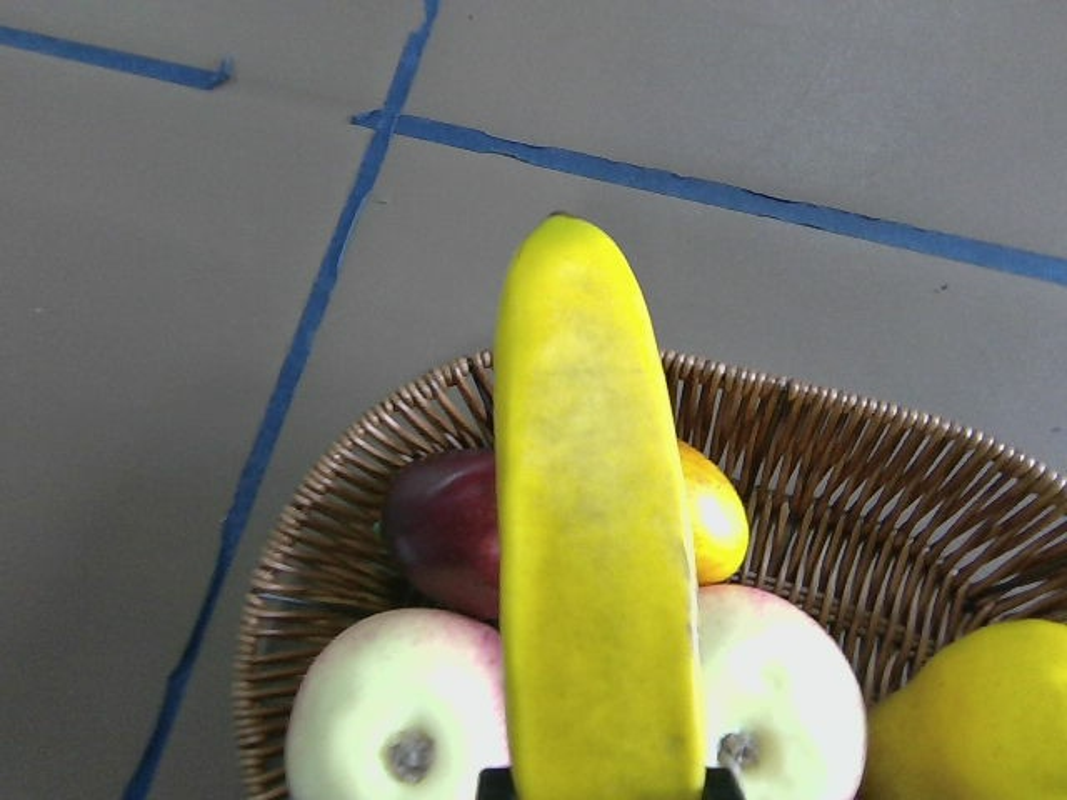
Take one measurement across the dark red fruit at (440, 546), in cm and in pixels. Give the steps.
True size ≈ 4.9 cm
Edge pixels: (440, 454), (440, 602)
Apparent size = 602 - 454 = 148 px
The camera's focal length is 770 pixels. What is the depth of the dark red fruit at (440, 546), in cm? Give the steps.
Depth = focal length · true size / apparent size = 770 · 4.9 / 148 = 25.5 cm
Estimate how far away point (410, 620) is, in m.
0.239
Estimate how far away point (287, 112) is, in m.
0.360
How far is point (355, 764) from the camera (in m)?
0.218
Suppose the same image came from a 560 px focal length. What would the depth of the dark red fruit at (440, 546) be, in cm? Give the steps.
Depth = focal length · true size / apparent size = 560 · 4.9 / 148 = 18.5 cm
